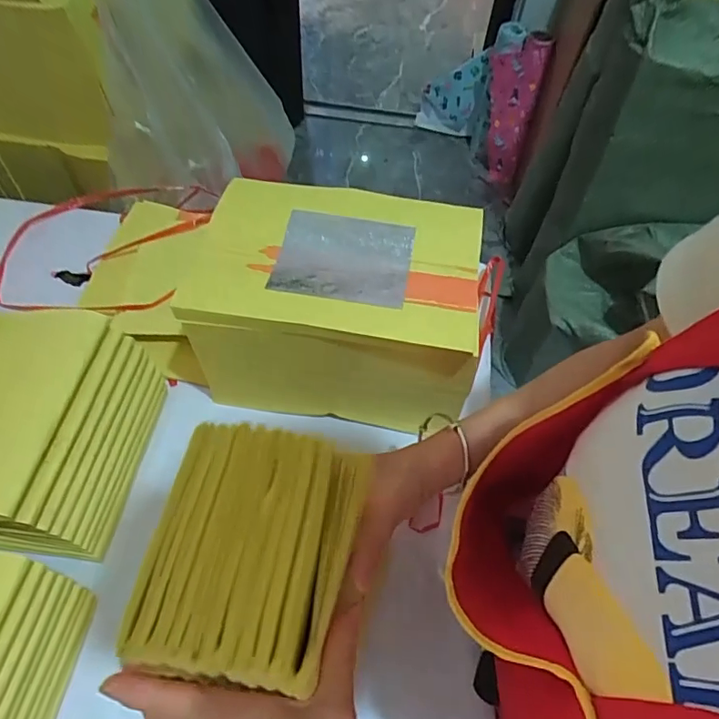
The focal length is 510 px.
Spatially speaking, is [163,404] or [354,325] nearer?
[354,325]

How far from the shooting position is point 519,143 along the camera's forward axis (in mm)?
2033

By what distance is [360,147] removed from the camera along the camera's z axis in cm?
243.5

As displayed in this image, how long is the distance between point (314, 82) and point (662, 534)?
2715 millimetres

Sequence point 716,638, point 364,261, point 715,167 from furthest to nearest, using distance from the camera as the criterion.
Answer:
point 715,167, point 364,261, point 716,638

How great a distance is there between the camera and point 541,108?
201.5cm

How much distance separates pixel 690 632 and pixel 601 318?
123.3 centimetres

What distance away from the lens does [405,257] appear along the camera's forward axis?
1.375 feet

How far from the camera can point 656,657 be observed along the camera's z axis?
0.533 feet

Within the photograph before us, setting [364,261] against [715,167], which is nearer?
[364,261]

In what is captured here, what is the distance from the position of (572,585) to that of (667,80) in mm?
1252

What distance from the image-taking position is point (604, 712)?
6.71 inches

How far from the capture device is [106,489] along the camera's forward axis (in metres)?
0.40

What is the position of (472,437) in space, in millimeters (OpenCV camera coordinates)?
(79, 55, 361)

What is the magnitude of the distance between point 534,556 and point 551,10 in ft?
7.66

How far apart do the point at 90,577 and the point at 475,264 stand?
42.7 centimetres

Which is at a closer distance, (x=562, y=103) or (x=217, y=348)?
(x=217, y=348)

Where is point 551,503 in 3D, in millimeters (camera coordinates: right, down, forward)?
(87, 65, 232)

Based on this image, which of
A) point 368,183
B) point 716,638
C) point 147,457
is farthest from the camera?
point 368,183

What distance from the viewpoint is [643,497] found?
186 mm

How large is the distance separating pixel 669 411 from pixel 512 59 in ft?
6.59

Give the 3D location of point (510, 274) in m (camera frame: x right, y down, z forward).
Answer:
(0.549, -0.310, 1.875)

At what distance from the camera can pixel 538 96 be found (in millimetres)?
1971
